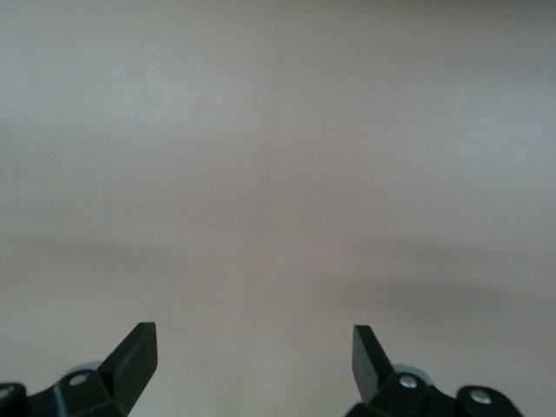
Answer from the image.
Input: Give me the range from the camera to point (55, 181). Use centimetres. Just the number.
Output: 58.2
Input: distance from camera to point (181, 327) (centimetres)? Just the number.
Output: 60.9
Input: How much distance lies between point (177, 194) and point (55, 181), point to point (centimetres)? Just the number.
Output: 22.1
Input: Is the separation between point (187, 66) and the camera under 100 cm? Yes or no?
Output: yes
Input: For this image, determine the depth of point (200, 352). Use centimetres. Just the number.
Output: 61.4
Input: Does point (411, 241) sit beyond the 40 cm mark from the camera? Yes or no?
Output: yes
